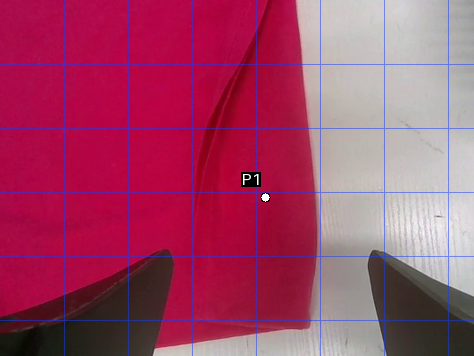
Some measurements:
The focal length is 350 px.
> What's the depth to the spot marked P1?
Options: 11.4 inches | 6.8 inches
11.4 inches
